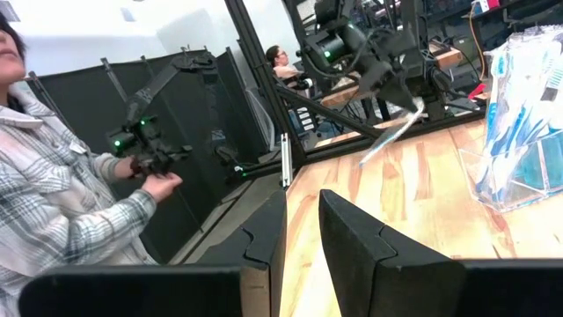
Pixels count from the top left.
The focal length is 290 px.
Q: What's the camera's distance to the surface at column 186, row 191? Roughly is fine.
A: 115 inches
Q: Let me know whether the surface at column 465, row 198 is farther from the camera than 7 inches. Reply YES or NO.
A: YES
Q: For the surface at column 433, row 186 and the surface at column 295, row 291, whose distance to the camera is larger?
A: the surface at column 433, row 186
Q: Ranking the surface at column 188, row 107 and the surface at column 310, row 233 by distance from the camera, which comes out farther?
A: the surface at column 188, row 107
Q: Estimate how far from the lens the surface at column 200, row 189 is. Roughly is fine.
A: 121 inches
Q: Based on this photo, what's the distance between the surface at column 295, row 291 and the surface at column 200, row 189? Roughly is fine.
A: 112 inches
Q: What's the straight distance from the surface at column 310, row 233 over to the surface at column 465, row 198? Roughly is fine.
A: 9 inches
